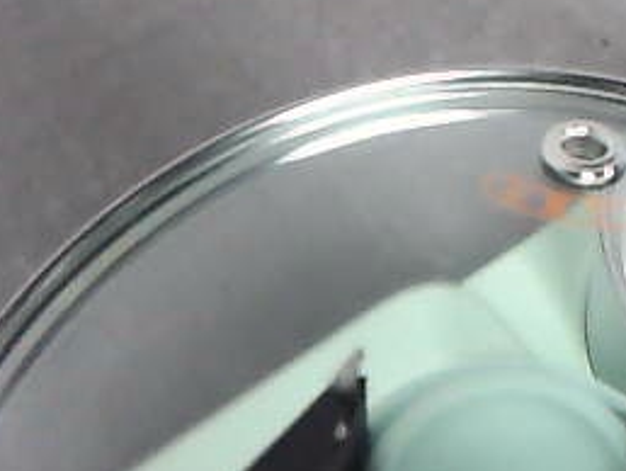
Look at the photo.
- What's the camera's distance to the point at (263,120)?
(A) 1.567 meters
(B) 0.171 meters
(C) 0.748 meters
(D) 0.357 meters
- (B)
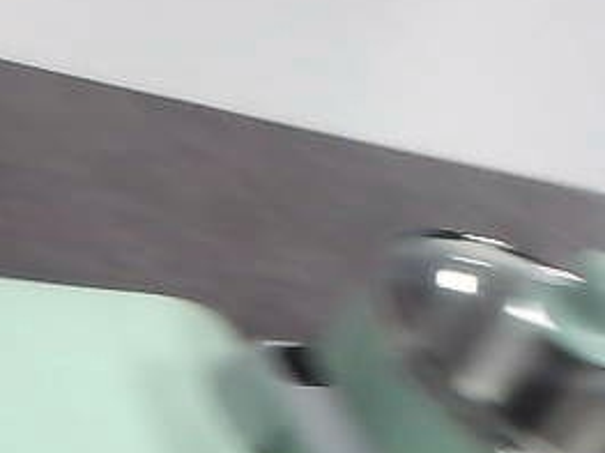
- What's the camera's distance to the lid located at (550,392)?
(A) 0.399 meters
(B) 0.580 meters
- (A)
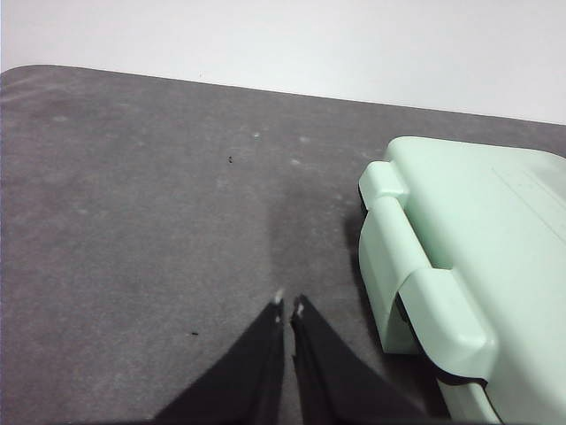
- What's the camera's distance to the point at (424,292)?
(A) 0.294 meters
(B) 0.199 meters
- (B)
